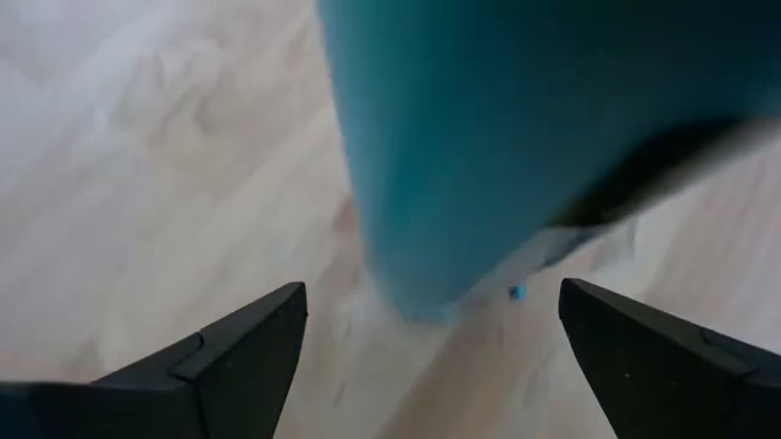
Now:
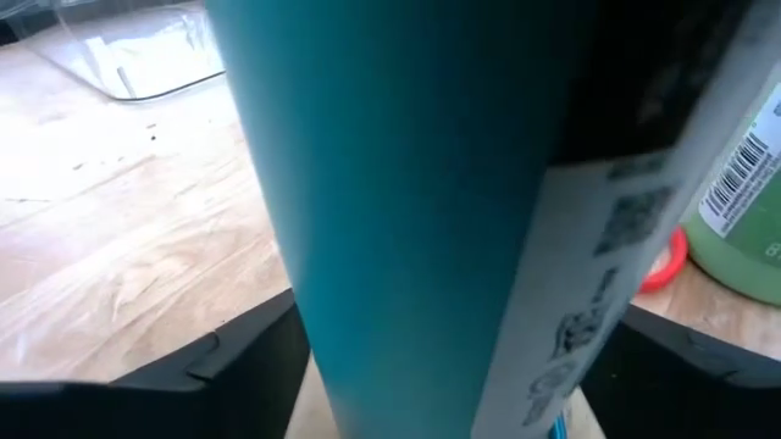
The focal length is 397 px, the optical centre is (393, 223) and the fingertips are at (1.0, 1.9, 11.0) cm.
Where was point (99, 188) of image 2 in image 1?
out of view
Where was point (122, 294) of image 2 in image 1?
[167, 68]
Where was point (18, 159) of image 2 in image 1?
out of view
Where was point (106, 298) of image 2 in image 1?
[154, 71]
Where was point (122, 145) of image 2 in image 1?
out of view
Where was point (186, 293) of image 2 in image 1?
[225, 69]
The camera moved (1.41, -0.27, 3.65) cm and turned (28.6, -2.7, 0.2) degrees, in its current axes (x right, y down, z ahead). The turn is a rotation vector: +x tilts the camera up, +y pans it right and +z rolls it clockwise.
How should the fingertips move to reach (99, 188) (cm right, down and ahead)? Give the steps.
In image 1: out of view, so can't triangulate
Depth by eye ≈ 20.2 cm
Right of the camera ≈ -15.2 cm
Down from the camera ≈ -1.8 cm
From the fingertips = (right, down, depth) - fingertips = (-15.2, -1.8, 20.2) - (1.0, 1.9, 11.0) = (-16.2, -3.7, 9.2) cm
Would the fingertips close on that exact spot? no
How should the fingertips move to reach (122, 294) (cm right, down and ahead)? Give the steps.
In image 1: (167, 68)
Lens distortion: small
With the camera's turn undone = (167, 68) rotated by (-28.6, 2.7, -0.2) degrees = (204, 276)
Parallax in x = 204 - 122 = 82 px
Pixels from centre = 204 - 393 = -189 px
Depth = (focal length × move right - pixels from centre × move ahead) / parallax = (397 × 1.41 - (-189) × 3.65) / 82 = (559.77 - (-689.85)) / 82 = 1249.62 / 82 = 15.2 cm
Right of the camera = (x - centre x) × depth / focal length = (122 - 393) × 15.2 / 397 = -10.4 cm
Down from the camera = (y - centre y) × depth / focal length = (294 - 223) × 15.2 / 397 = 2.7 cm
From the fingertips = (right, down, depth) - fingertips = (-10.4, 2.7, 15.2) - (1.0, 1.9, 11.0) = (-11.4, 0.8, 4.2) cm
Would the fingertips close on that exact spot? no
